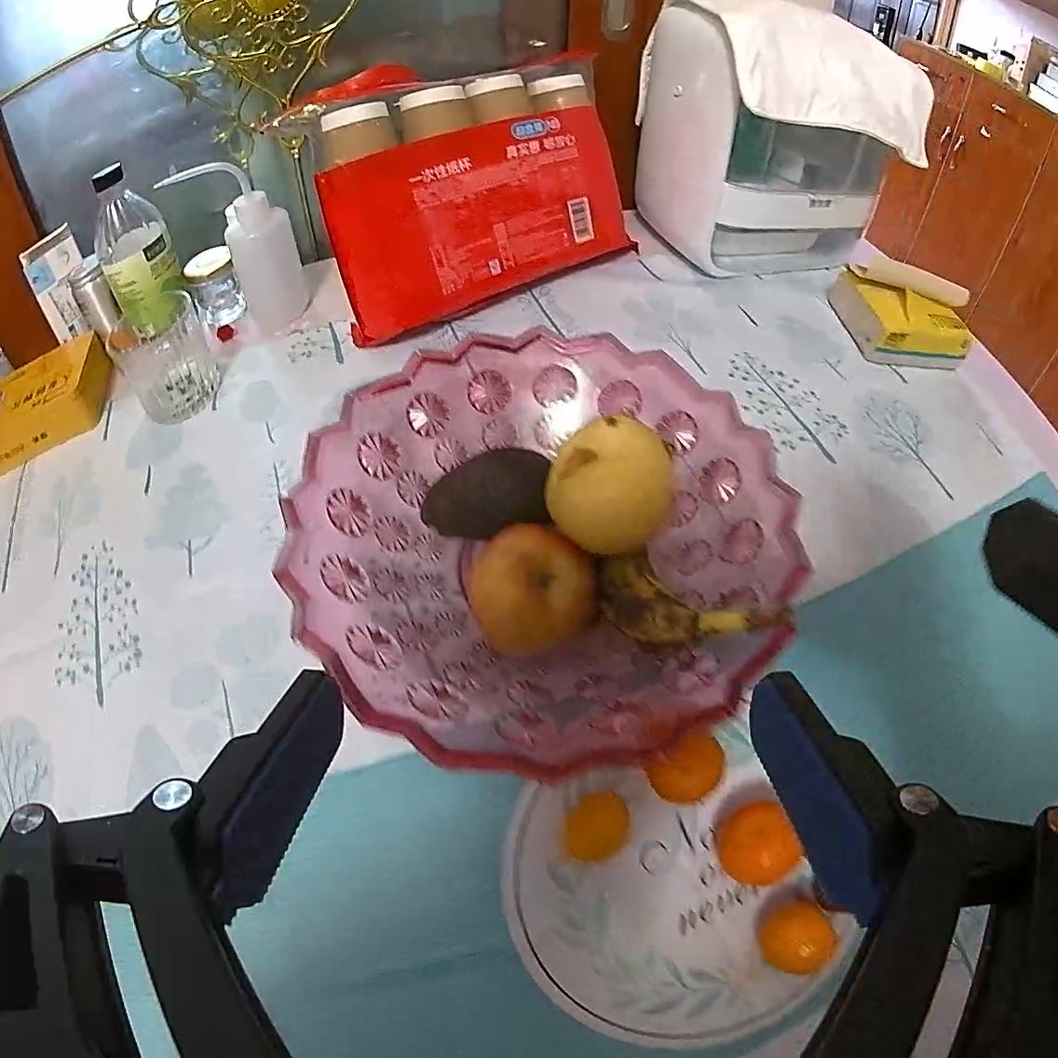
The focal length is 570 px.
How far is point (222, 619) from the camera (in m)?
0.318
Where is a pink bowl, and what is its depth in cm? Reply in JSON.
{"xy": [376, 547], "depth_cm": 31.5}
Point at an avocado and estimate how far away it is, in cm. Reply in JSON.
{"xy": [485, 491], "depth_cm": 31.1}
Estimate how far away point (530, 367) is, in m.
0.369
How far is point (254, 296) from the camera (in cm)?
45.1
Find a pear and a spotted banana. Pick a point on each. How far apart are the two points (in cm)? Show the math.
Pear: at (611, 483), depth ~ 27.2 cm
Spotted banana: at (660, 609), depth ~ 27.6 cm
Offset in the image plane ~ 6.6 cm
Depth offset = 27.6 - 27.2 = 0.4 cm
Straight-line distance = sqrt(offset in the image plane**2 + depth offset**2) = sqrt(6.6**2 + 0.4**2) = 6.6 cm
